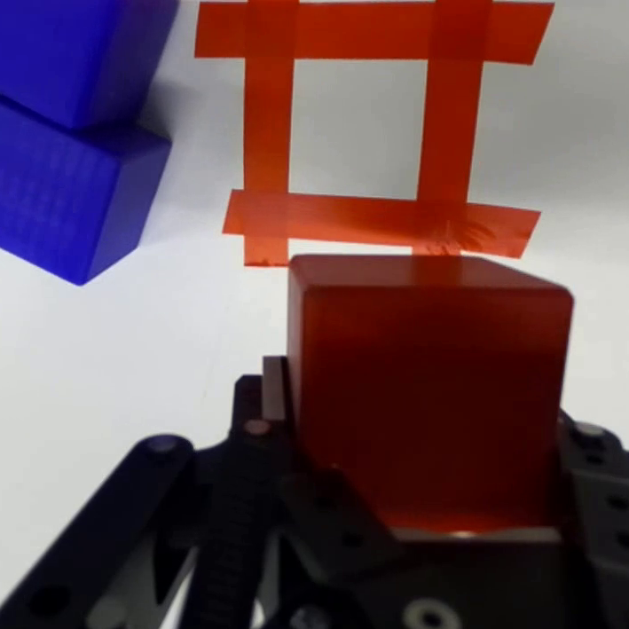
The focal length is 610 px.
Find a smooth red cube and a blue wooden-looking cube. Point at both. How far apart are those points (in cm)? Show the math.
Smooth red cube: pixel (427, 335), depth ≈ 11.6 cm
Blue wooden-looking cube: pixel (64, 183), depth ≈ 20.0 cm
Difference in the image plane ≈ 10.8 cm
Depth difference = 20.0 - 11.6 = 8.4 cm
Distance = sqrt(difference in the image plane^2 + depth difference^2) = sqrt(10.8^2 + 8.4^2) = 13.7 cm
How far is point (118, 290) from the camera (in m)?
0.270
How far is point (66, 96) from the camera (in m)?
0.189
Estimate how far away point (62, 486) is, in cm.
32.1
